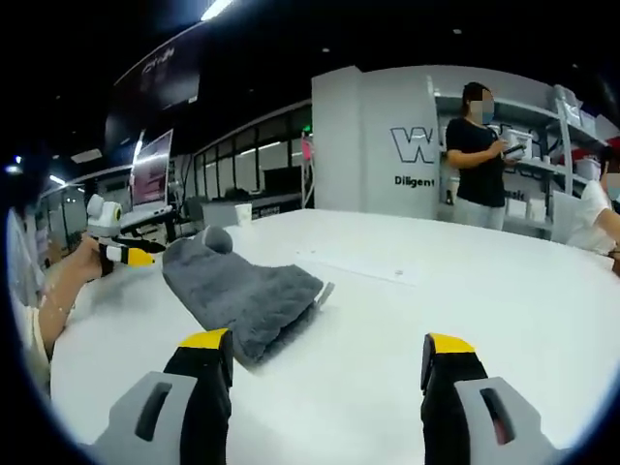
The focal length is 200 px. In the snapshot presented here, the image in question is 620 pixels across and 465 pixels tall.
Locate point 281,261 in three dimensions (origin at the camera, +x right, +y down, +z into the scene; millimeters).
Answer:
(-82, 42, 428)

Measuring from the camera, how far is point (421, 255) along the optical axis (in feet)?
1.415

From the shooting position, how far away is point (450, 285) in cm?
29.1

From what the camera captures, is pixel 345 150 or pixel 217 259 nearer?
pixel 217 259

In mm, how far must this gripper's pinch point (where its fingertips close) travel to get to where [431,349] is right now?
65

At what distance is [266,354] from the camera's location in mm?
182

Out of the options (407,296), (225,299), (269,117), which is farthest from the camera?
(269,117)

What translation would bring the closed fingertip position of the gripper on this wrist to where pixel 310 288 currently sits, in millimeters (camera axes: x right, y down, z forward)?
(-22, -3, 99)

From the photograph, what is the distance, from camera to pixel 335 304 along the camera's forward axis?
271mm

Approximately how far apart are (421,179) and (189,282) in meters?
2.549

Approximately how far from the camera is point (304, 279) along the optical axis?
0.753 feet

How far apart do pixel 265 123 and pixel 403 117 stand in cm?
297.2

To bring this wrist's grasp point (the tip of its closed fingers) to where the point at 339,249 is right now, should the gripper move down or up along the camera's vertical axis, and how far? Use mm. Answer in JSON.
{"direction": "up", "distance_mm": 36}

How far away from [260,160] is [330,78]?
8.216 ft

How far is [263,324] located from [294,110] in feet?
13.431

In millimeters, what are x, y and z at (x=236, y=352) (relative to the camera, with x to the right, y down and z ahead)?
(-86, 114, 177)

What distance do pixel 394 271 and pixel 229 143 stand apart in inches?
221.85

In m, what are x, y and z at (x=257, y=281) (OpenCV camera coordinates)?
(-0.074, 0.047, 0.230)

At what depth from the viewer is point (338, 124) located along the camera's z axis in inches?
94.63

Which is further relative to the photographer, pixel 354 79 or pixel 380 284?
pixel 354 79

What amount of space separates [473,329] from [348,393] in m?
0.172

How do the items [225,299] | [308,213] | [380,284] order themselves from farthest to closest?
[308,213], [380,284], [225,299]

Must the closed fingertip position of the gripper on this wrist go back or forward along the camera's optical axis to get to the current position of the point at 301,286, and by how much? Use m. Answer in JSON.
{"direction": "forward", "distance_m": 0.095}

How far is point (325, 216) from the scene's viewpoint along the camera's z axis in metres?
0.958

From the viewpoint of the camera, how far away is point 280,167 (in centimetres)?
392.7

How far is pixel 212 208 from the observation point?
7.874ft

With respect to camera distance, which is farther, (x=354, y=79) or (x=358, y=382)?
(x=354, y=79)
